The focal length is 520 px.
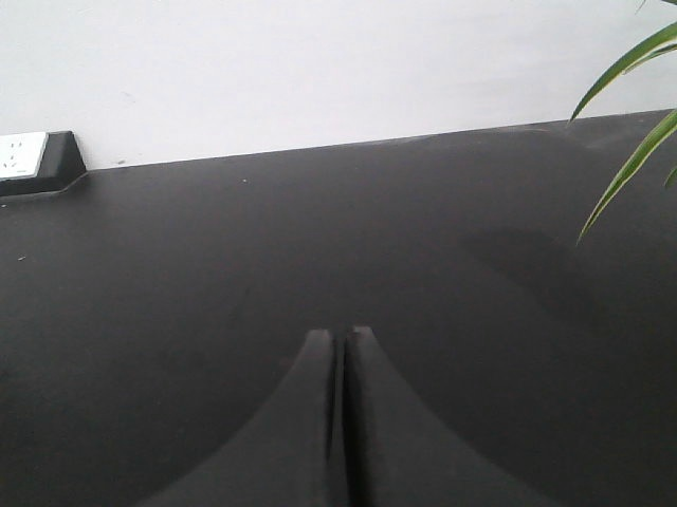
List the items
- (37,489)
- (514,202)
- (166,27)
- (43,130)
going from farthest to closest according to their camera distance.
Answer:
(43,130), (166,27), (514,202), (37,489)

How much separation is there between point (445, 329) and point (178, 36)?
61.5cm

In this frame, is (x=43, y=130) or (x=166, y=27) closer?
(x=166, y=27)

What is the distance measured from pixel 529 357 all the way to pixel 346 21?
0.585 m

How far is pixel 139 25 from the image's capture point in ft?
2.533

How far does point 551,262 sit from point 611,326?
97mm

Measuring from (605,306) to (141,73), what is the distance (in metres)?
0.713

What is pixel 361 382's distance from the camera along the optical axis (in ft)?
0.308

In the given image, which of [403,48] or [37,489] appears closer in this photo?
[37,489]

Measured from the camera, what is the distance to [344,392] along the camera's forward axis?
101mm

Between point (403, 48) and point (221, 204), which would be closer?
point (221, 204)

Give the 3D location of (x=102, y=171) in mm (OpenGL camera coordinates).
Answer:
(-386, 105, -858)

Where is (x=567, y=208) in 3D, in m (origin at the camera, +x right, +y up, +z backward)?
(0.248, 0.030, -0.574)

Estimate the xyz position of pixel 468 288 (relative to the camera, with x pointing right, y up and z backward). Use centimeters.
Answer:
(11.1, -4.6, -45.3)

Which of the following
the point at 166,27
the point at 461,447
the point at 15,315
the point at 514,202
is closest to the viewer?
the point at 461,447

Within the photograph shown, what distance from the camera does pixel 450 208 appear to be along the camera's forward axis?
602mm

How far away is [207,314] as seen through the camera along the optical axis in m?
0.457

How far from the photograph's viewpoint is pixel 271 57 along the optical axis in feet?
2.620

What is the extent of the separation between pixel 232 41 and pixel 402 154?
305mm

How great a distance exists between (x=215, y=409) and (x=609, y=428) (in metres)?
0.247

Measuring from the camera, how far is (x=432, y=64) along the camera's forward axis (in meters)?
0.812

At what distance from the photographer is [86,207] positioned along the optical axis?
71.4 centimetres

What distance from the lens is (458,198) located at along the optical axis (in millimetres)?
626
